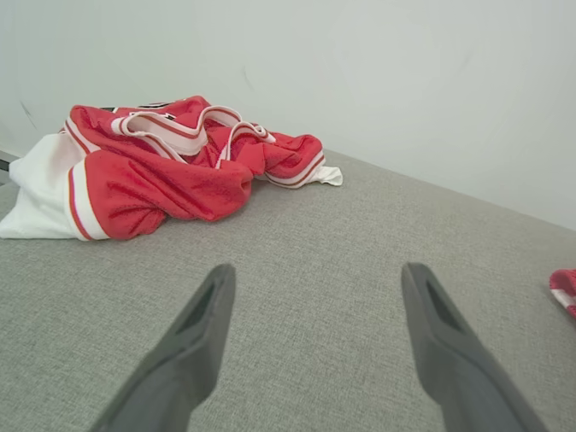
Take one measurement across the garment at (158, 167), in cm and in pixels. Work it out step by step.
Actual span ~ 24.8 cm
Endpoints: (12, 179), (323, 154)
Span in the image = sqrt((323 - 12)**2 + (179 - 154)**2) = 312 px
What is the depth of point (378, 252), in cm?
32.6
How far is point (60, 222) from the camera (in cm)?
27.6
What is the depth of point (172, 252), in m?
0.287
